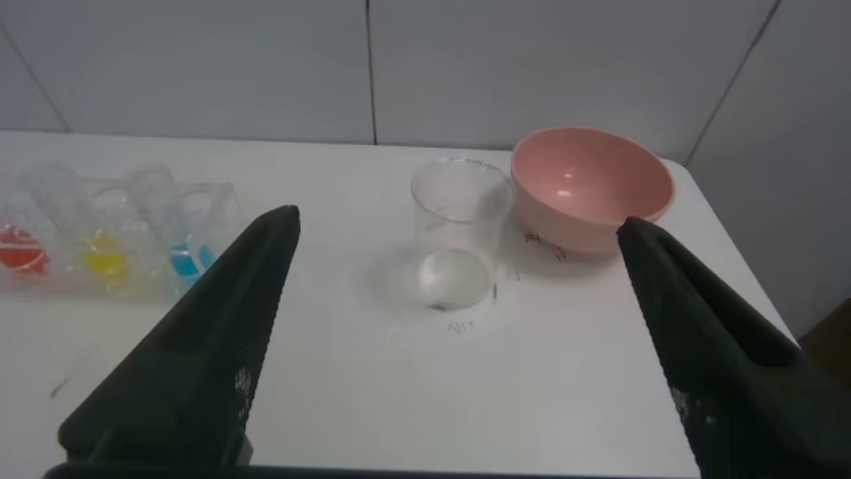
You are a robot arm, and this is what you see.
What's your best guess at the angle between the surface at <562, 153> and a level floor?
62 deg
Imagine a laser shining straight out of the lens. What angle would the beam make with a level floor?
45 deg
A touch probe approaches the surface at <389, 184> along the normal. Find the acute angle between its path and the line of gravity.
0 deg
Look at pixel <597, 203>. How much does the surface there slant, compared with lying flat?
21 deg
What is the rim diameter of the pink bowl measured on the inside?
14 cm
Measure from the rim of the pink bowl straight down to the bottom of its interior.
6 cm
